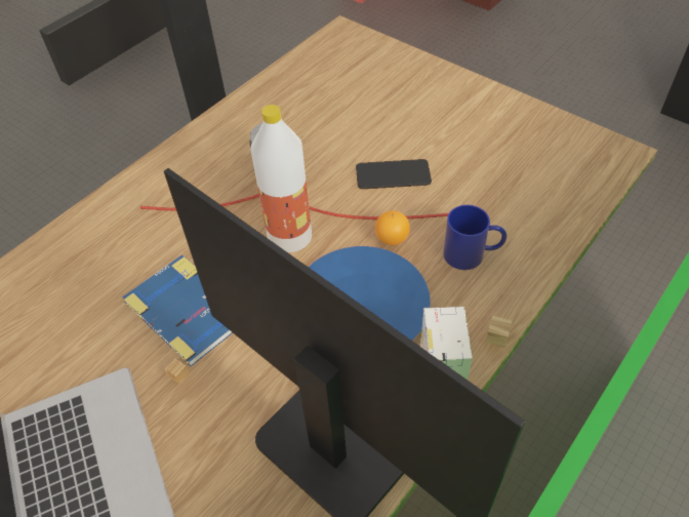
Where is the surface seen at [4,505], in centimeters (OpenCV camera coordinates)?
(-49.1, 35.6, 99.4)

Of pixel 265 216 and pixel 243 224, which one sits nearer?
pixel 243 224

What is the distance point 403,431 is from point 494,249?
55.1cm

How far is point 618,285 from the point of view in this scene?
214.1 centimetres

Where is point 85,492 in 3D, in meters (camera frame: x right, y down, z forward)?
(-0.388, 0.351, 1.026)

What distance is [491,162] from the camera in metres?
1.459

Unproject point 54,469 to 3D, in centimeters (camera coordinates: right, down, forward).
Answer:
(-44.4, 32.3, 105.1)

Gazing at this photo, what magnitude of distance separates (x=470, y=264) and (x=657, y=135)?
5.569 feet

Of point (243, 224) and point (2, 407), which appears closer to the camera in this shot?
point (243, 224)

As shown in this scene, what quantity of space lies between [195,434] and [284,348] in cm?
27.1

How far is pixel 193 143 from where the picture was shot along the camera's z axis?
153.0 cm

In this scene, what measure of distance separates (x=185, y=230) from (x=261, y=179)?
288mm

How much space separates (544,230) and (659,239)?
113.4 cm

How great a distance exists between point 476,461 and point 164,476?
0.542m

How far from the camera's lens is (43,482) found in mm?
1039

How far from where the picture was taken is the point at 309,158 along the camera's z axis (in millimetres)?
1486

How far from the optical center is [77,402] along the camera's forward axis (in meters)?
1.121

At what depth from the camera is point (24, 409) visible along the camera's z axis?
1117 millimetres

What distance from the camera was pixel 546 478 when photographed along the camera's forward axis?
1764mm

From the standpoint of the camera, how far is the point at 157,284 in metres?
1.264
